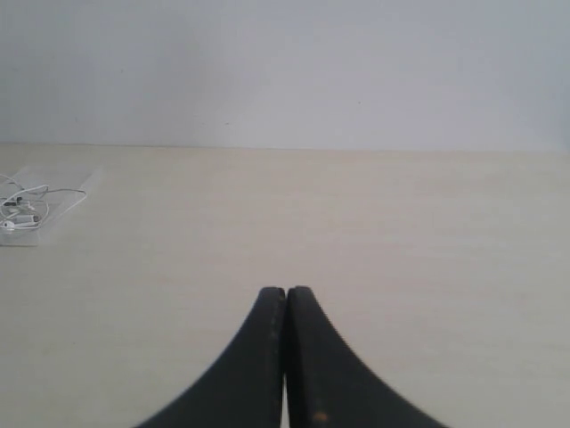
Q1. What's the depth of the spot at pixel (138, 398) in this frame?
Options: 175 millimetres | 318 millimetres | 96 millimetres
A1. 318 millimetres

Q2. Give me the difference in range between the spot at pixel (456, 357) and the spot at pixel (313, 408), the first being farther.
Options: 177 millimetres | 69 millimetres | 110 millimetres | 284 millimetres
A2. 284 millimetres

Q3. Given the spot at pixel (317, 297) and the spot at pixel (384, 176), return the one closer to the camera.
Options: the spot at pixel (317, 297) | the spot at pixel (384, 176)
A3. the spot at pixel (317, 297)

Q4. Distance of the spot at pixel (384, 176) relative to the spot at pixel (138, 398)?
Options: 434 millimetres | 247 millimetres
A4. 434 millimetres

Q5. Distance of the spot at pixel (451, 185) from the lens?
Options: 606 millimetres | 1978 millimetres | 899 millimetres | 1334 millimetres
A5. 606 millimetres

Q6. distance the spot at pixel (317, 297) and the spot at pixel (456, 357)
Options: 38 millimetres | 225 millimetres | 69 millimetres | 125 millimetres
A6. 125 millimetres

